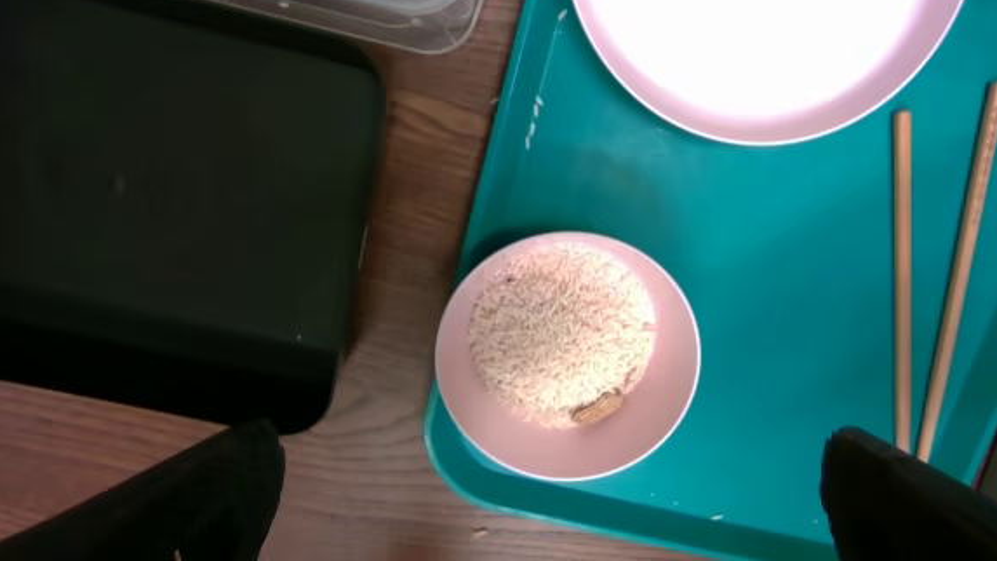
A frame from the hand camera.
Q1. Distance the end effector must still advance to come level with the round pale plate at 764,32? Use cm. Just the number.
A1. 22.1

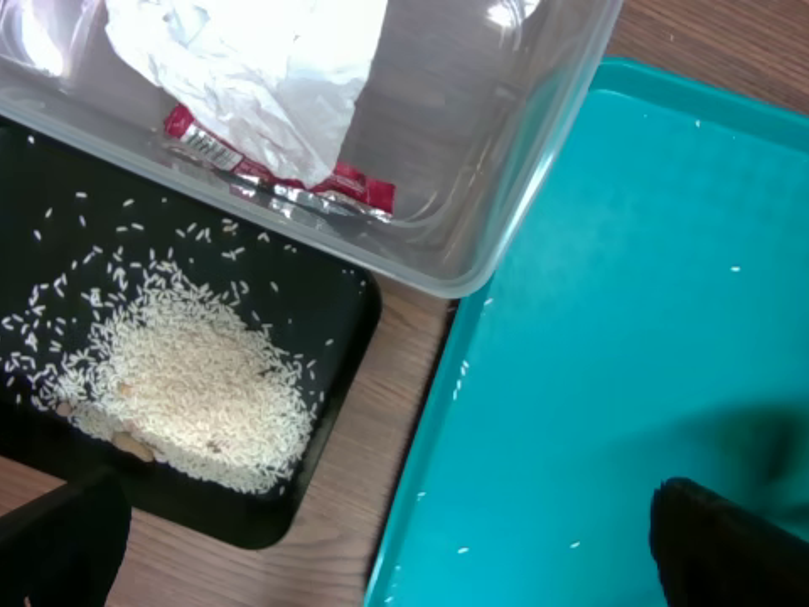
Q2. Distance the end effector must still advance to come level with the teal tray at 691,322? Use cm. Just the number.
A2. 22.9

